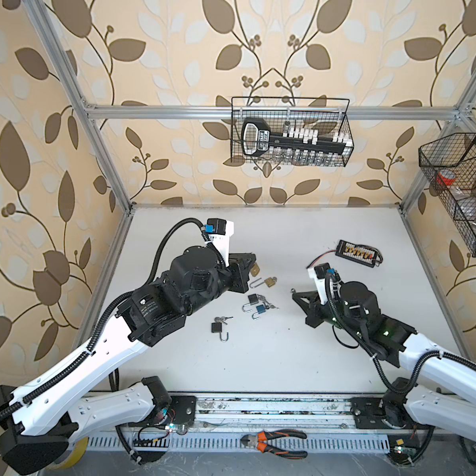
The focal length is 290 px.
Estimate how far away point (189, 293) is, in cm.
45.8
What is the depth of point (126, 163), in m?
1.119
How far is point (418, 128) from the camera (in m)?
0.996
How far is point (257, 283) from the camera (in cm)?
100.0
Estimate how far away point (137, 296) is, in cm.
46.2
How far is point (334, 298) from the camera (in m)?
0.731
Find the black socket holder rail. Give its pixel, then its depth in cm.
(256, 142), 87.5 cm
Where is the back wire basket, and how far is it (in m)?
(302, 137), 0.840 m
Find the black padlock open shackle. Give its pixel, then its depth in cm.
(216, 327), 89.8 cm
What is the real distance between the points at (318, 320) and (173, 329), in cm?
37.2
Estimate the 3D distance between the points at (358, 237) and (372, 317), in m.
0.589
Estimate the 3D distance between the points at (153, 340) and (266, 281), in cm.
58.7
